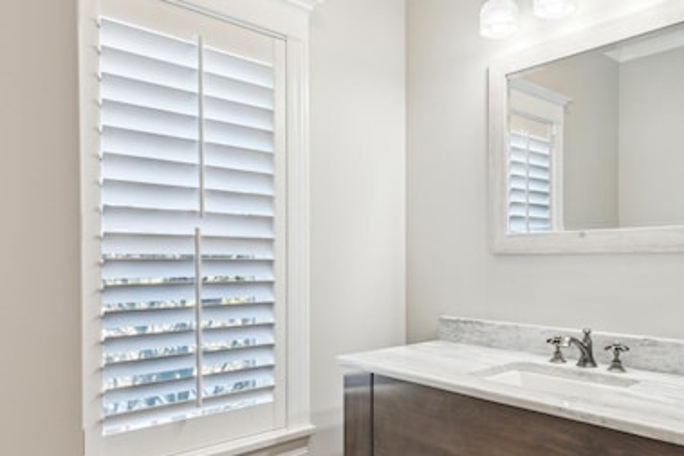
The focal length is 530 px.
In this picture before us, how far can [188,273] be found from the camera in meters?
1.75

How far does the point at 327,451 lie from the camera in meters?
2.09

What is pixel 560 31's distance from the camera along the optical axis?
1.80m

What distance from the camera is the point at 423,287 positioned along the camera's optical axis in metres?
2.30

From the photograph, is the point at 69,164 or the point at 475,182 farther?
the point at 475,182

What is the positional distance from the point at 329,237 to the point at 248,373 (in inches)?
23.9

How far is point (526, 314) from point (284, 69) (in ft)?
4.11

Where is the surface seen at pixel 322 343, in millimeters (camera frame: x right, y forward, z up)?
(-69, 2098, -457)

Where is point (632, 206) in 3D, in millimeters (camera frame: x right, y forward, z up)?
(914, 1578, 69)

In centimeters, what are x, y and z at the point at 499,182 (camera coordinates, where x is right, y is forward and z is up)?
(60, 198, 17)

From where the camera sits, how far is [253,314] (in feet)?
6.19

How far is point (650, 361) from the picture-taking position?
4.84 ft

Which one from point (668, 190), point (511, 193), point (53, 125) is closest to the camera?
point (53, 125)

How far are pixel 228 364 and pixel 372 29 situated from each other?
4.87ft

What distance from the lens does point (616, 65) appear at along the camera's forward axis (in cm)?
165

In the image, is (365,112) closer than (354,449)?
No

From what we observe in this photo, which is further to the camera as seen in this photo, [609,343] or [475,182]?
[475,182]

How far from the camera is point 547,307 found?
1.80 metres

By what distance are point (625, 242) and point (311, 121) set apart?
1.22 meters

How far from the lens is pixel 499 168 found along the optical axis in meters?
1.99

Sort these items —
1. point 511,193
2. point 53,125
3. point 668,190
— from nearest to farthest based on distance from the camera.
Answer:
point 53,125 → point 668,190 → point 511,193

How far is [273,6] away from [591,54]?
1.11 m

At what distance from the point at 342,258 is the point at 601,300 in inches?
39.6
